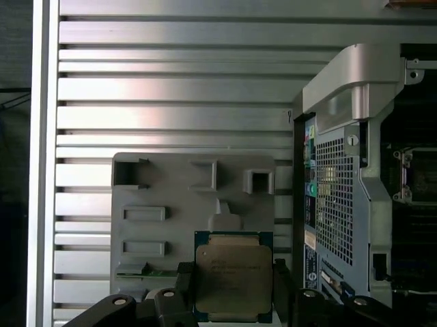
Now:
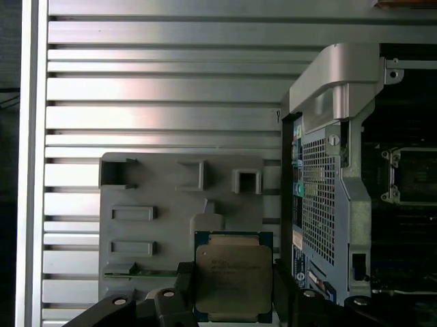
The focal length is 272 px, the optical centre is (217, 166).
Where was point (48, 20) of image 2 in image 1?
[59, 20]
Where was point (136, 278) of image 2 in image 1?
[148, 279]
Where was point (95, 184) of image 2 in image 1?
[107, 185]
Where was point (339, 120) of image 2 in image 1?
[357, 121]
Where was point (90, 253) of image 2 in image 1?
[101, 253]
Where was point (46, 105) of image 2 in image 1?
[57, 106]
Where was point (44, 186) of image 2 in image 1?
[55, 186]
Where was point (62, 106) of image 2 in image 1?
[73, 106]
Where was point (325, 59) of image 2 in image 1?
[344, 59]
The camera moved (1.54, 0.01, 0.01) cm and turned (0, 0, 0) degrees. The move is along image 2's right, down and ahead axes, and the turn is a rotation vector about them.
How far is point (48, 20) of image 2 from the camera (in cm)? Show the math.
Match in image 1: (59, 20)
Lens distortion: small
Without the rotation = (59, 20) rotated by (0, 0, 0) degrees = (59, 20)
Shift in x = 59 − 48 = 11 px
Pixels from centre = 59 − 217 = -158 px
Depth = (focal length × move right − pixels from centre × move ahead) ÷ shift = (272 × 1.54 − (-158) × 0.01) ÷ 11 = (418.88 − (-1.58)) ÷ 11 = 420.46 ÷ 11 = 38.2 cm
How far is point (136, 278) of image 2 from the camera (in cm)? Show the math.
Match in image 1: (148, 279)
Lens distortion: small
Without the rotation = (148, 279) rotated by (0, 0, 0) degrees = (148, 279)
Shift in x = 148 − 136 = 12 px
Pixels from centre = 148 − 217 = -69 px
Depth = (focal length × move right − pixels from centre × move ahead) ÷ shift = (272 × 1.54 − (-69) × 0.01) ÷ 12 = (418.88 − (-0.69)) ÷ 12 = 419.57 ÷ 12 = 35.0 cm
